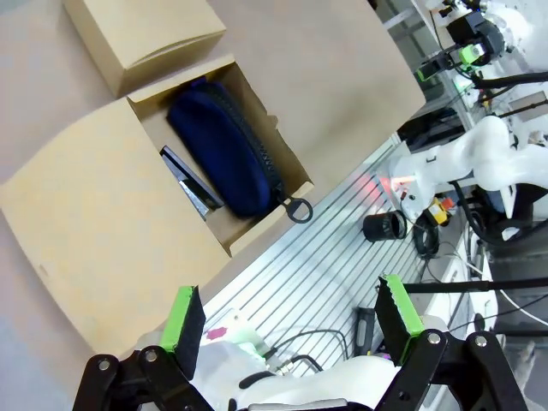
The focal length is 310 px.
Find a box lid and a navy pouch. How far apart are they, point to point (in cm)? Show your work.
Box lid: at (139, 29), depth ≈ 34.5 cm
Navy pouch: at (206, 119), depth ≈ 42.3 cm
Gap in the image plane ≈ 14.5 cm
Depth gap = 42.3 - 34.5 = 7.8 cm
Total distance = sqrt(gap in the image plane^2 + depth gap^2) = sqrt(14.5^2 + 7.8^2) = 16.5 cm
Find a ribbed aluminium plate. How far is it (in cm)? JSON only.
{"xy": [306, 284], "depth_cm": 72.9}
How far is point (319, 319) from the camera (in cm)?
73.5
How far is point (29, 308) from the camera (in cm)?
30.6
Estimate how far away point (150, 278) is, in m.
0.325
